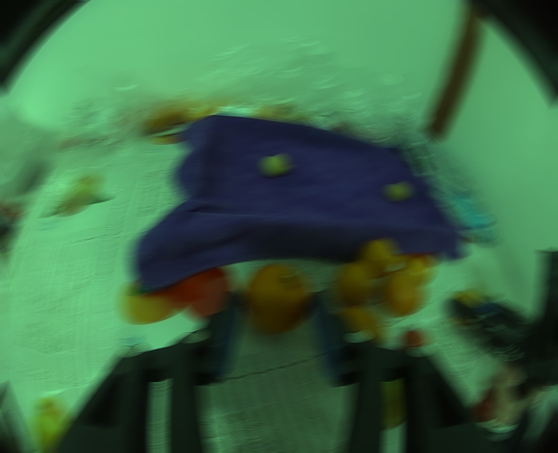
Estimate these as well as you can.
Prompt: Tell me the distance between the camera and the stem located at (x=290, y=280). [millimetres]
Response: ~109 millimeters

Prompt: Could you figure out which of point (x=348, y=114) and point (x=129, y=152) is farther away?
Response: point (x=348, y=114)

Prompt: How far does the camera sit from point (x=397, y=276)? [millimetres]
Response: ~150 millimeters

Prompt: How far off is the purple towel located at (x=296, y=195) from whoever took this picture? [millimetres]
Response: ~218 millimeters

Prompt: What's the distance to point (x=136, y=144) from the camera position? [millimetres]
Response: ~228 millimeters

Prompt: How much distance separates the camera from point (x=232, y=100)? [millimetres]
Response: ~298 millimeters

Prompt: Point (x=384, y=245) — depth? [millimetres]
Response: ~160 millimeters

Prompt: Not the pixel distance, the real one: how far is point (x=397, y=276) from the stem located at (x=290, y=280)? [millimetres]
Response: ~99 millimeters

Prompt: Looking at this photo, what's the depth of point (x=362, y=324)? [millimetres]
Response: ~117 millimeters

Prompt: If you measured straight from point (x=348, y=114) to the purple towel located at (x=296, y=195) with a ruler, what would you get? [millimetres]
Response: ~262 millimeters

